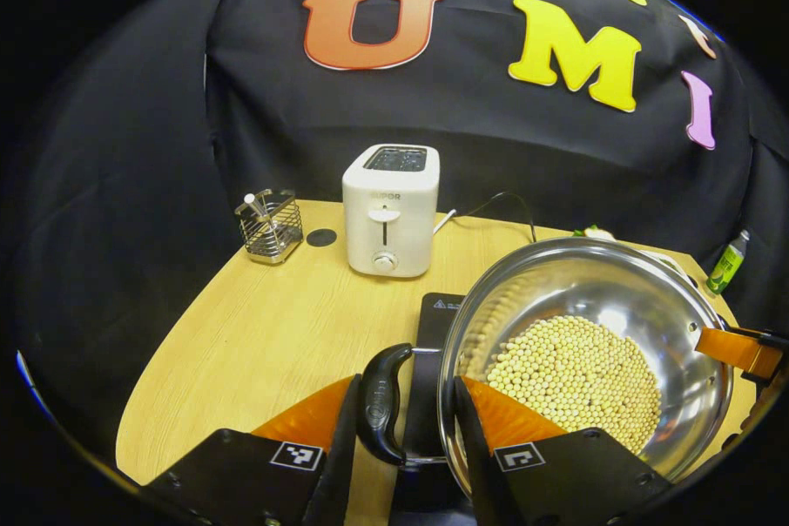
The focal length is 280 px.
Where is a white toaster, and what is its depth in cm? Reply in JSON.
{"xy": [389, 181], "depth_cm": 30.1}
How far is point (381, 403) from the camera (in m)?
0.123
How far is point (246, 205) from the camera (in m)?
0.315
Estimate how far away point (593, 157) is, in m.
0.510
